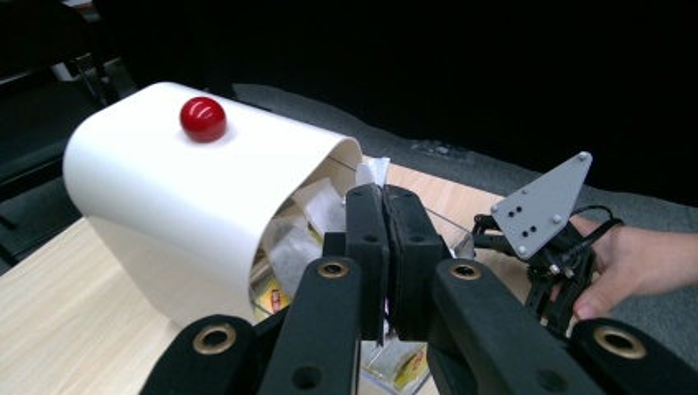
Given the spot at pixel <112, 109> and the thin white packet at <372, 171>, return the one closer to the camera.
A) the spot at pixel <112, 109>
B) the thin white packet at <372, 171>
B
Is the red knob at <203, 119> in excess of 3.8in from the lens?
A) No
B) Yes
B
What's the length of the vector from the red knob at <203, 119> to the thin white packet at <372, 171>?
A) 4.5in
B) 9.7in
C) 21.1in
A
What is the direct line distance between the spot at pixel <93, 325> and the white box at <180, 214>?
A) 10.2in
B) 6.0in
A
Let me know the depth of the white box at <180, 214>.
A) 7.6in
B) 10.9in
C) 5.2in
A
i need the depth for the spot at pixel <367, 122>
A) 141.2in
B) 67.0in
B
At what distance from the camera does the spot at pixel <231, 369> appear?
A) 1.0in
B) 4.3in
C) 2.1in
C
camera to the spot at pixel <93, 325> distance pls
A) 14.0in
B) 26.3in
A
